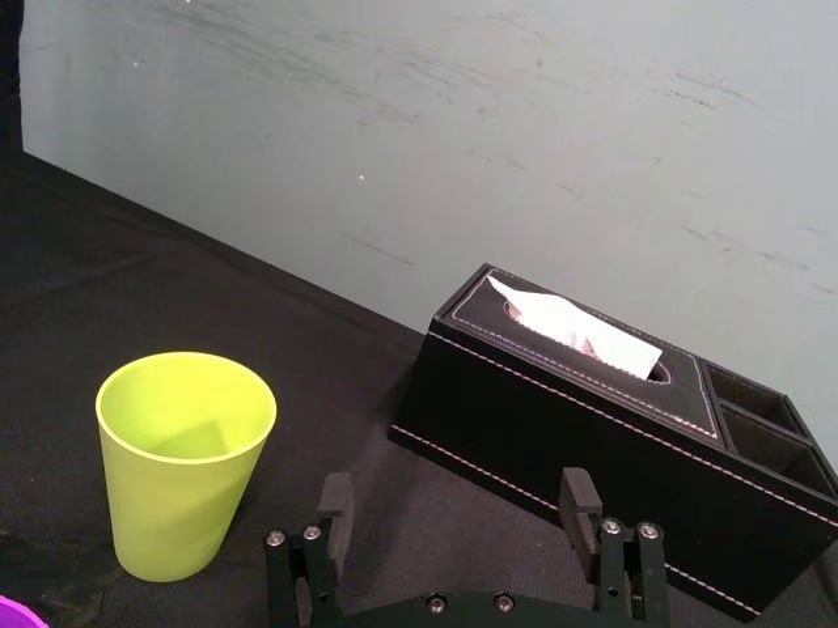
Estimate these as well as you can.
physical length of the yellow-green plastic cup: 4 inches.
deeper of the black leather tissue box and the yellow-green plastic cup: The black leather tissue box.
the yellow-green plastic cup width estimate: 2 inches.
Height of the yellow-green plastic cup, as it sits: 3 inches.
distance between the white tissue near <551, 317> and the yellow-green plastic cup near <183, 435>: 9 inches.
